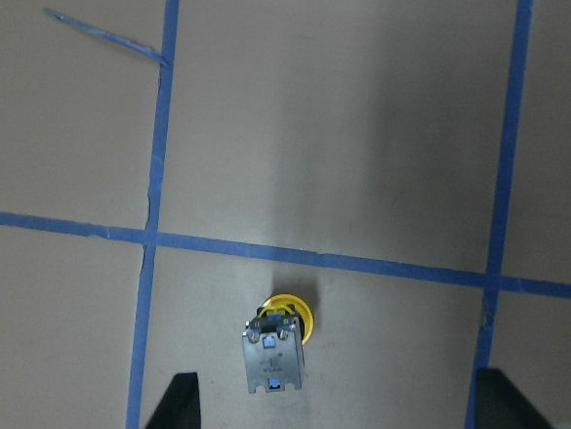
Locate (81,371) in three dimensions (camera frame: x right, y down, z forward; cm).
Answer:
(-14.6, 11.3, 32.8)

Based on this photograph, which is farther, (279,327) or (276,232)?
(276,232)

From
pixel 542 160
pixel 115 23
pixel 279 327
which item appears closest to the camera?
pixel 279 327

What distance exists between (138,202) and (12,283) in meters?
0.111

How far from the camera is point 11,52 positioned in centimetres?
31.9

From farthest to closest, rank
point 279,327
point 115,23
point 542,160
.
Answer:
1. point 115,23
2. point 542,160
3. point 279,327

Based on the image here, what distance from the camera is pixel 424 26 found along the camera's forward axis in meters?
0.292

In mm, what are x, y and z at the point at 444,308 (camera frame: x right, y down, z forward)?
(107, 63, 301)

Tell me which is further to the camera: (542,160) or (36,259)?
(36,259)

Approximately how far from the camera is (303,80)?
0.987 ft

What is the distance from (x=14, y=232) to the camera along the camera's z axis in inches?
12.85

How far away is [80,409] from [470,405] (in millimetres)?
275

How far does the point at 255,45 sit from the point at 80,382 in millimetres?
267

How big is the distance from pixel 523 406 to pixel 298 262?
200 millimetres

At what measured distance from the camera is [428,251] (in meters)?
0.300

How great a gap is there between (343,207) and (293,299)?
7.0 cm

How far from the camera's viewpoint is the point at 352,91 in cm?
29.8

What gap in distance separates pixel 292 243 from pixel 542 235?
165 mm

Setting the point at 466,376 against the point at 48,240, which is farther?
the point at 48,240

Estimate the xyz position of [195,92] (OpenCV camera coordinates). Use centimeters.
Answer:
(-6.1, -8.2, 30.8)

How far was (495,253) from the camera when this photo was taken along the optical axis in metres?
0.296

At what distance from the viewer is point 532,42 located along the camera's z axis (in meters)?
0.285

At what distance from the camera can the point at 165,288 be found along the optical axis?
318 millimetres
